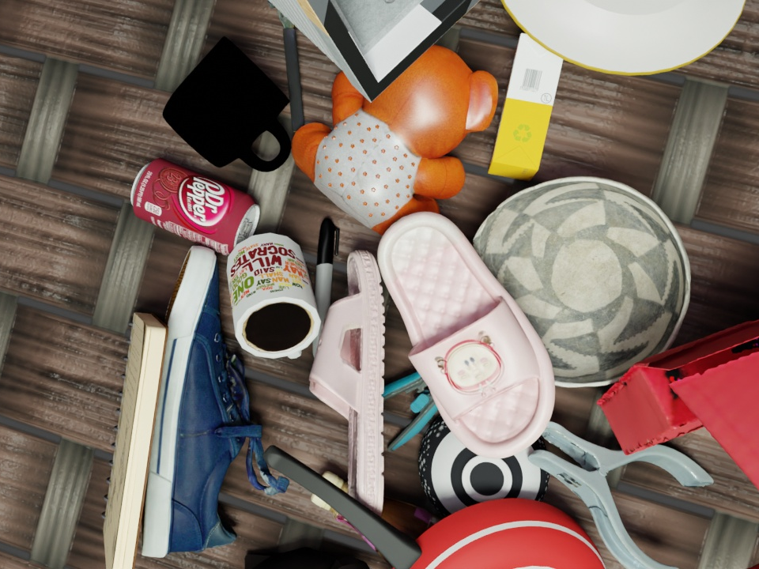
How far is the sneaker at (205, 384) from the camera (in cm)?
68.9
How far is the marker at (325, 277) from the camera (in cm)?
70.8
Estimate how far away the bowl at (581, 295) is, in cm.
63.2
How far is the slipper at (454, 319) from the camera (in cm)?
61.6
